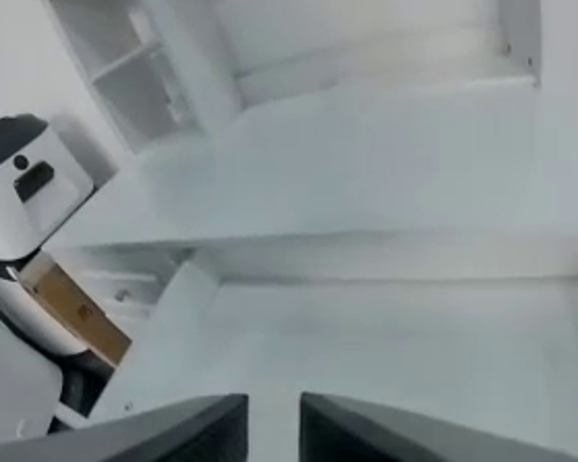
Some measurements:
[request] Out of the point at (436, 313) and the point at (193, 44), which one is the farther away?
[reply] The point at (193, 44) is deeper.
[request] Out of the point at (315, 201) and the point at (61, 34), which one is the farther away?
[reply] The point at (61, 34) is deeper.
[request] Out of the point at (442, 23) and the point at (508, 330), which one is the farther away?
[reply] The point at (442, 23) is deeper.
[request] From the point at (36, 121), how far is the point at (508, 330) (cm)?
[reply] That's roughly 141.4 cm.
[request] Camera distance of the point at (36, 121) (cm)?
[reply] 91.2 cm, roughly.
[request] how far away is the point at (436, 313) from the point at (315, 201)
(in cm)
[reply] Somewhere around 20.3 cm.
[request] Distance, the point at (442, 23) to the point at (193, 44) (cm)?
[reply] Around 57.8 cm, point to point.
